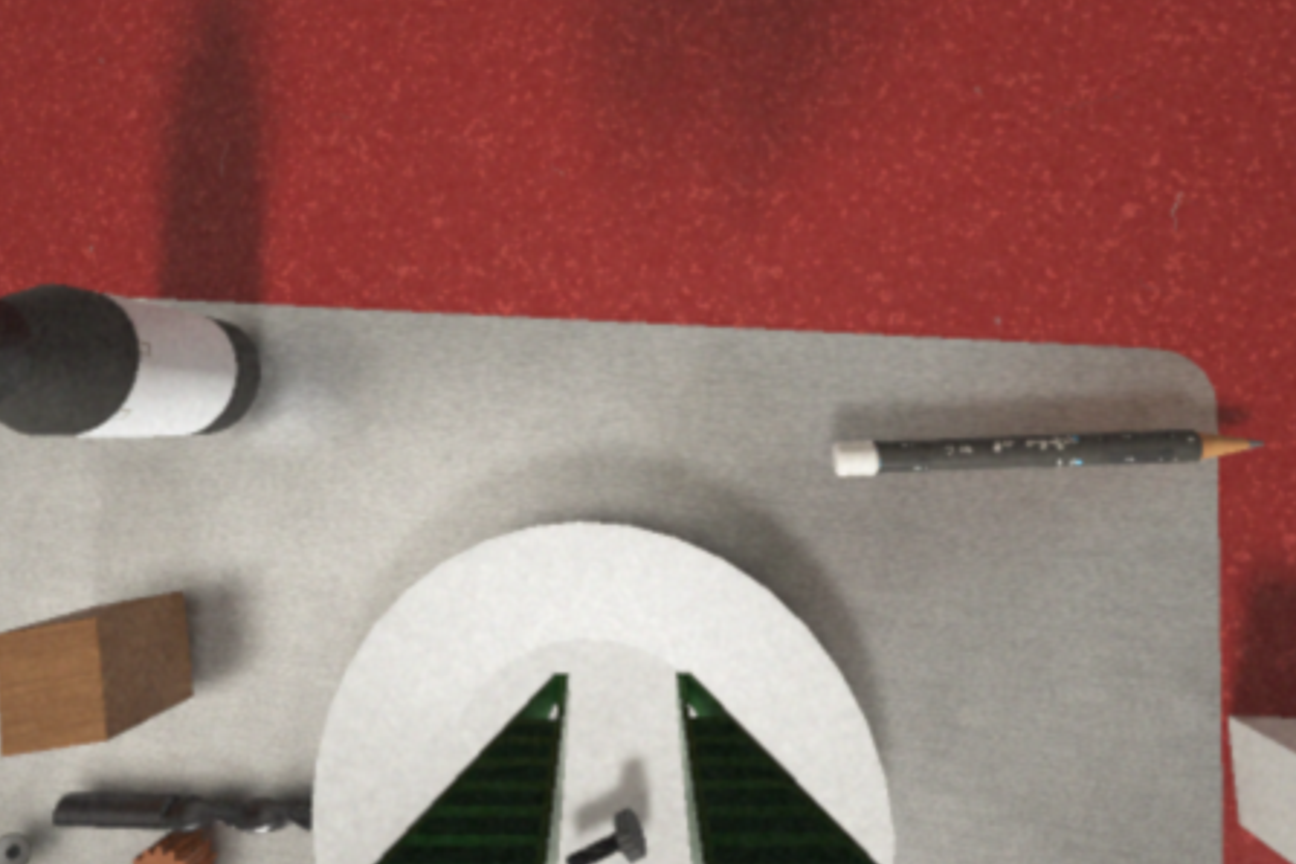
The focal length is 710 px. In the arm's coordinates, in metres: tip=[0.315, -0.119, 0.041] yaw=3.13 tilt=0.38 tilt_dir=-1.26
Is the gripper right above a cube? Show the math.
Cube: pixel (91, 674)
Going straight down, the gripper lands at: (651, 599)
Gap right in the image ~ -0.180 m
Gap up in the image ~ -0.021 m
Image right, in the arm's axes = (cos(yaw), sin(yaw)) = (cos(3.13), sin(3.13)) = (-1.000, 0.012)
Image up, in the arm's axes = (-sin(yaw), cos(yaw)) = (-0.012, -1.000)
Move = gap right * image right + gap up * image up = -0.180 * (-1.000, 0.012) + (-0.021) * (-0.012, -1.000) = (0.180, 0.019) m
Goal = tip + move = (0.315, -0.119) + (0.180, 0.019) = (0.495, -0.100) m
Length of the move = sqrt(0.180**2 + 0.019**2) = 0.181 m
Lined up (within 0.02 m)? 0.181 >= 0.02, so no
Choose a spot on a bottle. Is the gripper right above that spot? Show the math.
Bottle: pixel (73, 363)
Going straight down, the gripper lands at: (651, 599)
Gap right in the image ~ -0.156 m
Gap up in the image ~ 0.076 m
Image right, in the arm's axes = (cos(yaw), sin(yaw)) = (cos(3.13), sin(3.13)) = (-1.000, 0.012)
Image up, in the arm's axes = (-sin(yaw), cos(yaw)) = (-0.012, -1.000)
Move = gap right * image right + gap up * image up = -0.156 * (-1.000, 0.012) + 0.076 * (-0.012, -1.000) = (0.155, -0.078) m
Goal = tip + move = (0.315, -0.119) + (0.155, -0.078) = (0.470, -0.197) m
Length of the move = sqrt(0.155**2 + (-0.078)**2) = 0.174 m
Lined up (within 0.02 m)? 0.174 >= 0.02, so no
